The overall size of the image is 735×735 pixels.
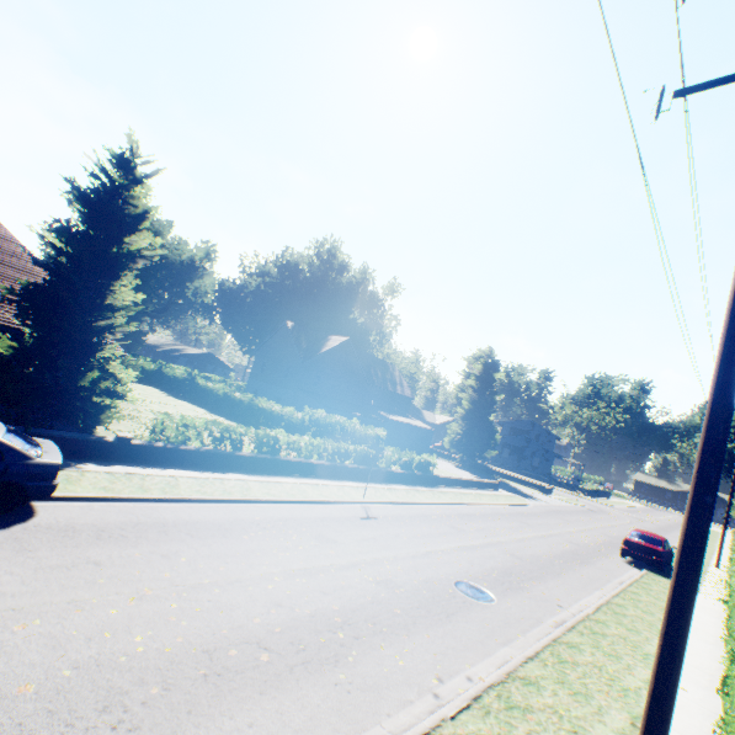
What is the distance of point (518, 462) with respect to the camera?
67928 millimetres

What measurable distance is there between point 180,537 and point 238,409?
2539 cm

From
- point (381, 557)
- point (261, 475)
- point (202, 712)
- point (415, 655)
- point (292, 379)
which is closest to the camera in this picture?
point (202, 712)

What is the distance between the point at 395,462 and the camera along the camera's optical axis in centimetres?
2516

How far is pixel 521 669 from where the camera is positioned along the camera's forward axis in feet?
24.5

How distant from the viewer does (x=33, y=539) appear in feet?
24.6

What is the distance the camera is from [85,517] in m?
8.96

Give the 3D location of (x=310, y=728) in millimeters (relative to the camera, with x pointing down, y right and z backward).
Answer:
(4646, -726, -4998)

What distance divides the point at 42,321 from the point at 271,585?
10.5 metres

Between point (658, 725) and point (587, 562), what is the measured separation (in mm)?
16903

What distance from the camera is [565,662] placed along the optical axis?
813cm

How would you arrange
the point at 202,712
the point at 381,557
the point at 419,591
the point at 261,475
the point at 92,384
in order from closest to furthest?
the point at 202,712, the point at 419,591, the point at 381,557, the point at 92,384, the point at 261,475

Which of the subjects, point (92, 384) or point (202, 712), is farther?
point (92, 384)

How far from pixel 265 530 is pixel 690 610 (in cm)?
978

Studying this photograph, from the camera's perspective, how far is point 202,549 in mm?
8940

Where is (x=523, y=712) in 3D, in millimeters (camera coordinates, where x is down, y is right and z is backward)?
(5556, 2519, -6241)

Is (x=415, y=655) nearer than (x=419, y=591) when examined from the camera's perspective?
Yes

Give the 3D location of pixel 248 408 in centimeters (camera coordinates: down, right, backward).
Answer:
(346, -1000, -3303)

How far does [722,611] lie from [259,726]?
19473 mm

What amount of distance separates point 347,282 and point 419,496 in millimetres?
46155

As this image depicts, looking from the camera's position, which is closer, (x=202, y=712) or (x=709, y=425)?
(x=709, y=425)

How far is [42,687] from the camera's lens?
14.9 ft

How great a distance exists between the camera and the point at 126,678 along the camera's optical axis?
16.3 feet
